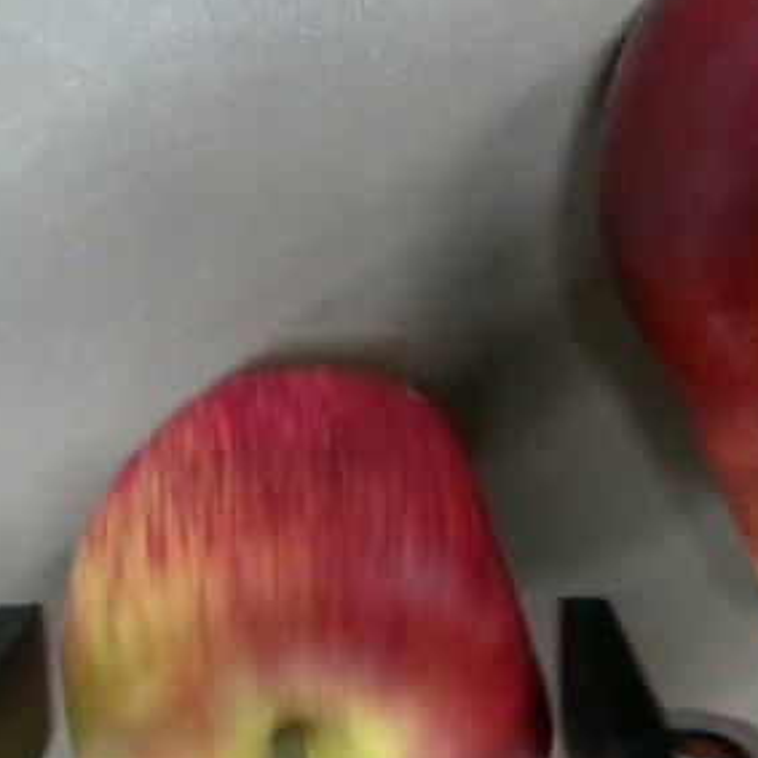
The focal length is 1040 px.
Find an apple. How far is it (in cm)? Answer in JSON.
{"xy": [301, 676], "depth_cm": 12.4}
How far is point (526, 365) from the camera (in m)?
0.188
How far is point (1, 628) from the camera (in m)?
0.144
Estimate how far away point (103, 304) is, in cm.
18.1
